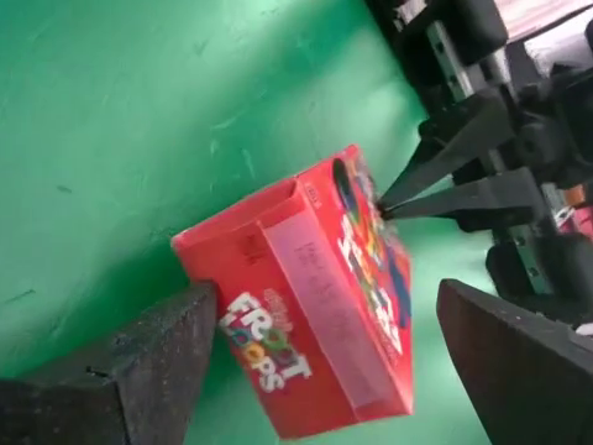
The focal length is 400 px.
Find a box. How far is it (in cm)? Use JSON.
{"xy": [302, 255], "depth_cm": 10.4}
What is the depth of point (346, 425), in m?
0.11
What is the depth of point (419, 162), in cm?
20.7
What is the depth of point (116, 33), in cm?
15.5
